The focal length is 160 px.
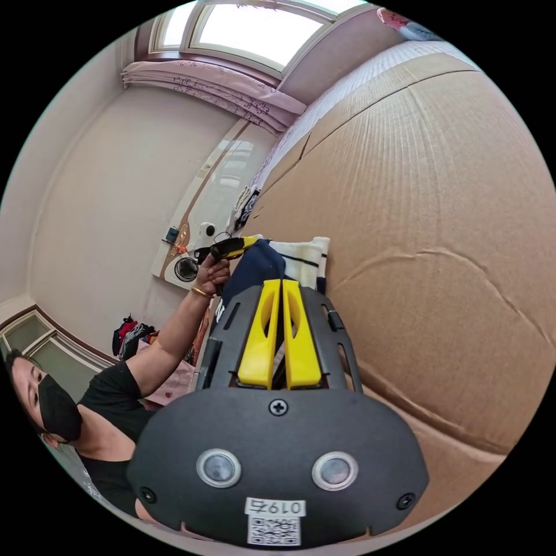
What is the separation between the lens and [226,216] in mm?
4382

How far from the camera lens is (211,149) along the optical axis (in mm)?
3984

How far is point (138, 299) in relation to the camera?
13.333ft

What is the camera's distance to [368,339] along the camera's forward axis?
1.216 ft

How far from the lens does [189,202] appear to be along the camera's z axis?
4.043 m

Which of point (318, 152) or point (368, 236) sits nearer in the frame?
point (368, 236)

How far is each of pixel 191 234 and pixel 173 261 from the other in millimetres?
941

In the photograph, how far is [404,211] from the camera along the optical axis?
0.357m

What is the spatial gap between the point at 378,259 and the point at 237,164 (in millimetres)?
5813

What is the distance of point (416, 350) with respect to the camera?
0.834 feet

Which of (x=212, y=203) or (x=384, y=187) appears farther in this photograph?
(x=212, y=203)

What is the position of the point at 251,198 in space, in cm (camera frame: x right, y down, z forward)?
(-55.1, -179.4, 294.9)

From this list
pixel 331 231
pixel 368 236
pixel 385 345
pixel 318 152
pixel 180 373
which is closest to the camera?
pixel 385 345

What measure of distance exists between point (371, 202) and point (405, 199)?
0.447 feet

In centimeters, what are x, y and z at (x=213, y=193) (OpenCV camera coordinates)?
(-197.6, -286.7, 421.1)

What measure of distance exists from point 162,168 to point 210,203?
7.247 feet

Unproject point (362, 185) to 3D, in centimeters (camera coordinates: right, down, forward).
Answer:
(34.8, -42.7, 54.0)

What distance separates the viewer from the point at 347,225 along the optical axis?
56.4cm

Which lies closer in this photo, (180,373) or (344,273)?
(344,273)

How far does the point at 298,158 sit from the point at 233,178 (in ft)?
12.673

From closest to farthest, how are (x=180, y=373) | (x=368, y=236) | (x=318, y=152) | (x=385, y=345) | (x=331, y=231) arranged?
(x=385, y=345) < (x=368, y=236) < (x=331, y=231) < (x=318, y=152) < (x=180, y=373)

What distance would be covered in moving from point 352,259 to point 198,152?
6221 mm

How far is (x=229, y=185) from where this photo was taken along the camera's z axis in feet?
14.219
